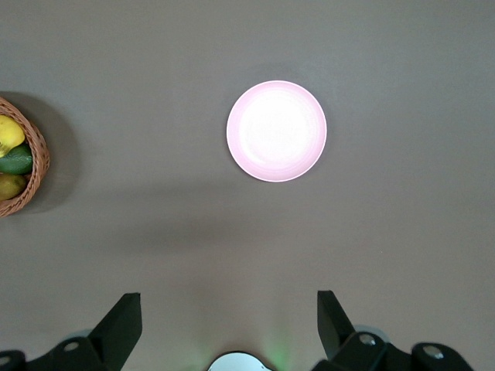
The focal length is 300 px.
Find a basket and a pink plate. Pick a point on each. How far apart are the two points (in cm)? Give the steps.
Basket: at (35, 139), depth ~ 54.1 cm
Pink plate: at (277, 123), depth ~ 60.2 cm
Difference across the image ~ 44.9 cm
Depth difference = 60.2 - 54.1 = 6.1 cm
Straight-line distance = sqrt(difference across the image**2 + depth difference**2) = sqrt(44.9**2 + 6.1**2) = 45.3 cm
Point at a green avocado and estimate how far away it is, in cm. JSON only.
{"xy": [16, 162], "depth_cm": 54.5}
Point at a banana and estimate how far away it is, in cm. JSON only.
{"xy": [12, 135], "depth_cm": 52.2}
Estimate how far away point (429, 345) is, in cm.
9.7
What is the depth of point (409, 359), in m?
0.10
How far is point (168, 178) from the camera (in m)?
0.63
